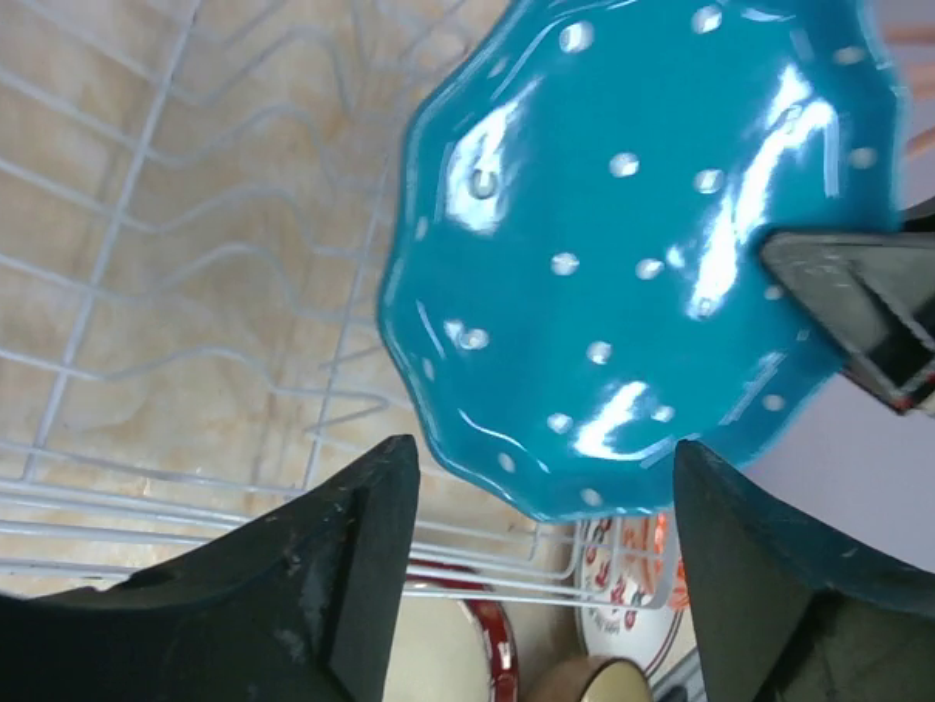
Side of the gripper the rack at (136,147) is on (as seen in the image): left
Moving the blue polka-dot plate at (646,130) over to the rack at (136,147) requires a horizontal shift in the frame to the left.
